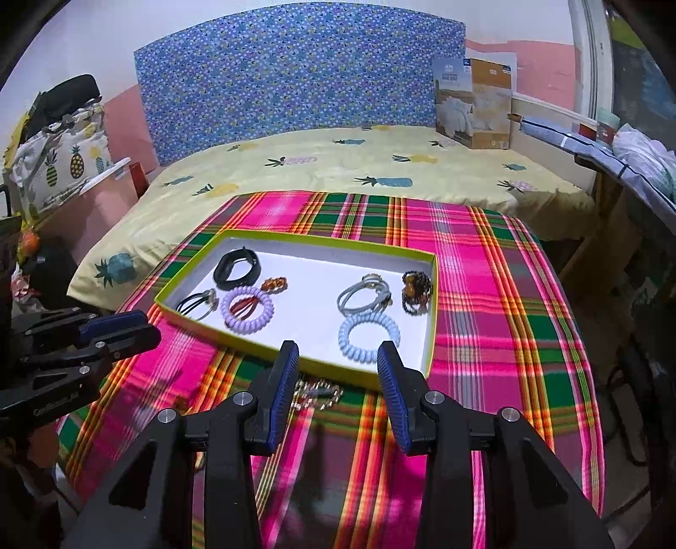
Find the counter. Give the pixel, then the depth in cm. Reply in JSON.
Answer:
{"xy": [486, 338], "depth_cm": 21.5}

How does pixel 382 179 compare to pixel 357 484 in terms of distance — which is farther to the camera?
pixel 382 179

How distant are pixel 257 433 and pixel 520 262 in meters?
0.37

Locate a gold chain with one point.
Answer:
(318, 393)

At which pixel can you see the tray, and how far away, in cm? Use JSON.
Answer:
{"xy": [429, 351], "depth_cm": 18.3}

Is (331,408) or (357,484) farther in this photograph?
(331,408)

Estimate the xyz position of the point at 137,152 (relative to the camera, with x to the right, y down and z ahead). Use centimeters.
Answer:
(-116.2, -76.6, 104.2)

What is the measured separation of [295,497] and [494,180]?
3.155 feet

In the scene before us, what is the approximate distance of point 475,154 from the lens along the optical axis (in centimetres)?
100.3

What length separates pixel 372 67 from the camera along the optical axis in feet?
3.49

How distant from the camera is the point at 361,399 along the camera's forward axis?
0.613ft

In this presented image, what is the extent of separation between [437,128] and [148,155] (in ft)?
5.79

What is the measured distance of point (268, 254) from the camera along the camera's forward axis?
0.33 metres

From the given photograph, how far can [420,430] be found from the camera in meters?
0.07

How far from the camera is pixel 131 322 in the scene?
0.486 ft

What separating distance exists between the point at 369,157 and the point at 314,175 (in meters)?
0.28

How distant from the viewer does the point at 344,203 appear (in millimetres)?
430

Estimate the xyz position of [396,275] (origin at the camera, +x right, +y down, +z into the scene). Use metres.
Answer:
(0.067, -0.009, 0.287)

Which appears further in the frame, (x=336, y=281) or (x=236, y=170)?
(x=236, y=170)

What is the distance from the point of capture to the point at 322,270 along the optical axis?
301 millimetres
